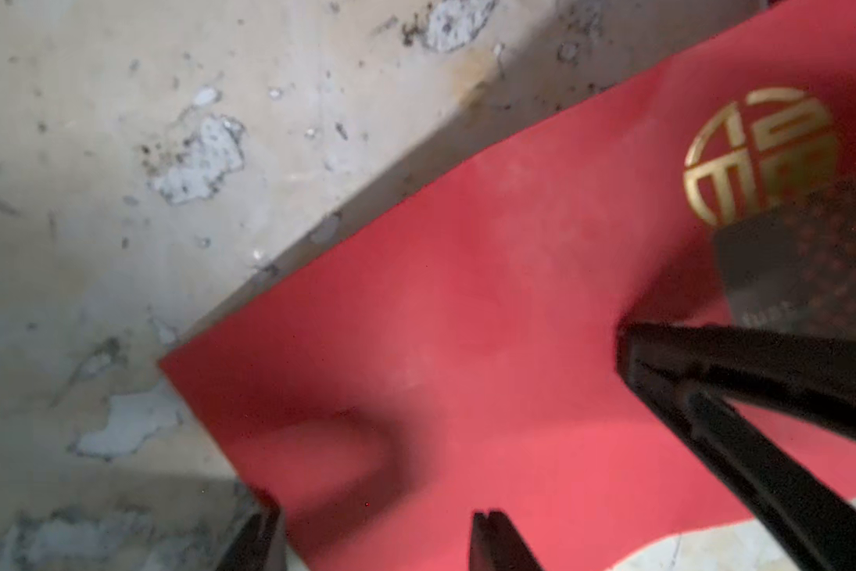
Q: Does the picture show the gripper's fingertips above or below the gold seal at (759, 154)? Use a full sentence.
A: The gripper's fingertips appear below the gold seal at (759, 154) in the picture.
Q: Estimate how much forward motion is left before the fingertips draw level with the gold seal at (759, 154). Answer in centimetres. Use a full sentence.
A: Measured along the approach axis, the fingertips are short of the gold seal at (759, 154) by 4.0 cm.
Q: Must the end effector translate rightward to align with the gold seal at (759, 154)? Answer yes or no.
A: Yes
